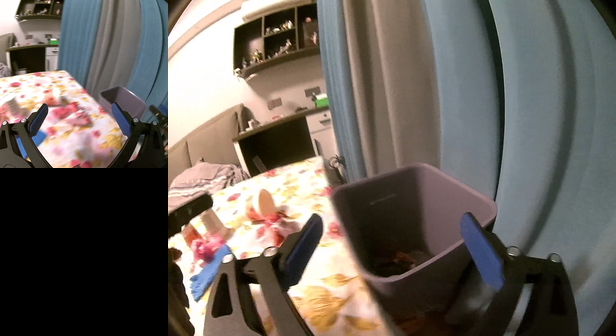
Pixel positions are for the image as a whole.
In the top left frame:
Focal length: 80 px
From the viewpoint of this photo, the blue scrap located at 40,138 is 163 millimeters away.
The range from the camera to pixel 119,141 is 192 millimeters.
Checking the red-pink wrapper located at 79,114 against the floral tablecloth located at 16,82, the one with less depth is the red-pink wrapper.
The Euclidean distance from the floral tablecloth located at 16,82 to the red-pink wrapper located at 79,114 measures 424 millimeters.
